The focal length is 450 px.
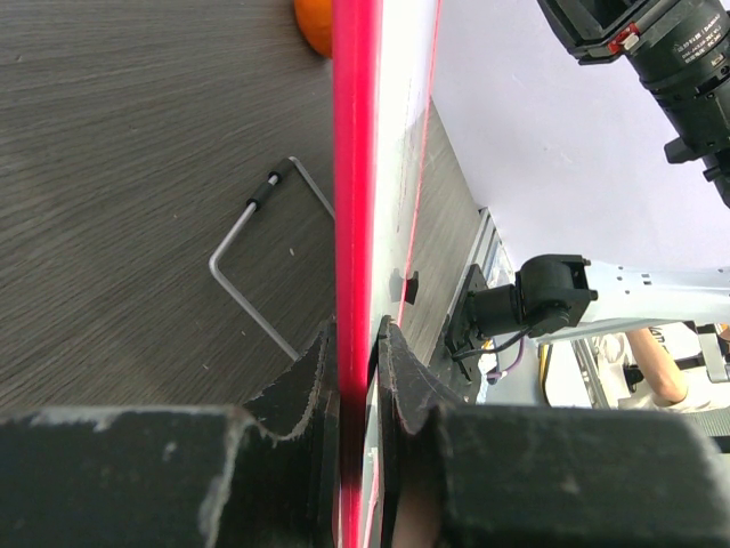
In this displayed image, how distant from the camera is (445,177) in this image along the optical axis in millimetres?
687

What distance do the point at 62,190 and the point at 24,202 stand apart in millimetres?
17

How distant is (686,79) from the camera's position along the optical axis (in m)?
0.306

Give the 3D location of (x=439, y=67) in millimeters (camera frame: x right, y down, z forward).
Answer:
(123, -348, 744)

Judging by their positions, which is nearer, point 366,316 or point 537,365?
point 366,316

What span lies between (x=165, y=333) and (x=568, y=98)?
71.5 cm

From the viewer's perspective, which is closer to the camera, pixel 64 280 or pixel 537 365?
pixel 64 280

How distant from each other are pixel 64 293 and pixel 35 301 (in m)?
0.011

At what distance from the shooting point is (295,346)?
304 millimetres

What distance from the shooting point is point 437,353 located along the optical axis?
0.493 m

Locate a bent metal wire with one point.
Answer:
[233,233]

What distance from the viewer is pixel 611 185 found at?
0.753 meters

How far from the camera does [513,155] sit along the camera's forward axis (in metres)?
0.782

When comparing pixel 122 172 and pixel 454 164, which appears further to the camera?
pixel 454 164

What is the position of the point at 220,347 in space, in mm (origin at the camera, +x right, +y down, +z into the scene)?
(-82, 40, 251)

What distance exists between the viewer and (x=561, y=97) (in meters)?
0.710

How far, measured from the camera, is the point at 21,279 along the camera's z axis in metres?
0.177

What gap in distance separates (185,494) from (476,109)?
2.669 ft
